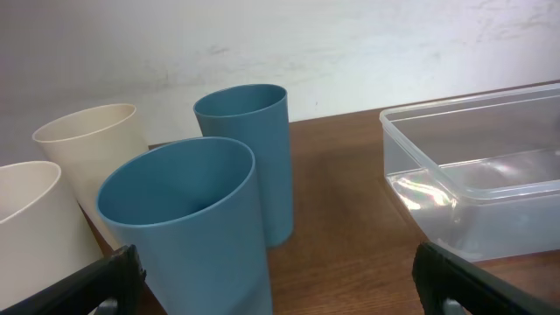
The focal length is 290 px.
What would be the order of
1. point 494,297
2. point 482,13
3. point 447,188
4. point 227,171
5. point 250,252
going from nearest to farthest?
1. point 494,297
2. point 250,252
3. point 227,171
4. point 447,188
5. point 482,13

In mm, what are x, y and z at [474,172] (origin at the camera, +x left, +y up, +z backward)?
(-273, -21, -397)

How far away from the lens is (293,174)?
450mm

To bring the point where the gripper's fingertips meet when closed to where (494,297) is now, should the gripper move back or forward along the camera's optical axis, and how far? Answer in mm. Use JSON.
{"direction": "back", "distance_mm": 34}

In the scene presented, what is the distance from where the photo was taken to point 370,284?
0.272 m

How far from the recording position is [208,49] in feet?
1.815

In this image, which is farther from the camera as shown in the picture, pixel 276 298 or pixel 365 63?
pixel 365 63

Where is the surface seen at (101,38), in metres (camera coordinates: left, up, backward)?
(0.333, 0.222, -0.523)

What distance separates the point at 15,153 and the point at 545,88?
3.111 feet

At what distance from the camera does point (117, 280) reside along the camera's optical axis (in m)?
0.081

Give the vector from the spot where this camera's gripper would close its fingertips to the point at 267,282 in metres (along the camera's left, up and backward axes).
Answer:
(0.010, -0.064, -0.128)

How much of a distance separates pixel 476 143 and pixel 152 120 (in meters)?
0.592

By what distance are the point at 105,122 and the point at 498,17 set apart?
75.0cm

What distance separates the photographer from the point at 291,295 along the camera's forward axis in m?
0.273

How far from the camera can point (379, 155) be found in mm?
467

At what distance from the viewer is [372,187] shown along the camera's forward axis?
0.398m

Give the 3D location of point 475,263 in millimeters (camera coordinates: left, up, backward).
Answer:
(-192, -104, -277)

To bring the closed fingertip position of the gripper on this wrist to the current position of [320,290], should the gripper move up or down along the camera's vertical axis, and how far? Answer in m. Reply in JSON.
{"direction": "down", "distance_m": 0.094}

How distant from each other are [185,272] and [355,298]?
0.569ft

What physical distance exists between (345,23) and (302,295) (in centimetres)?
50.3

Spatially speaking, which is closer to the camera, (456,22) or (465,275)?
(465,275)

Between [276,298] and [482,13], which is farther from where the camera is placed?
[482,13]

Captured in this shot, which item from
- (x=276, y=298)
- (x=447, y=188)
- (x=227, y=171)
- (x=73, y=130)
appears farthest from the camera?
(x=73, y=130)

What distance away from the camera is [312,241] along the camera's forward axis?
0.327 m

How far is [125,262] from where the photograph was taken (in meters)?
0.086

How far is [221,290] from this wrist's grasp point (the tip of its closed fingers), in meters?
0.098

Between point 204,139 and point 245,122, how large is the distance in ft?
0.139
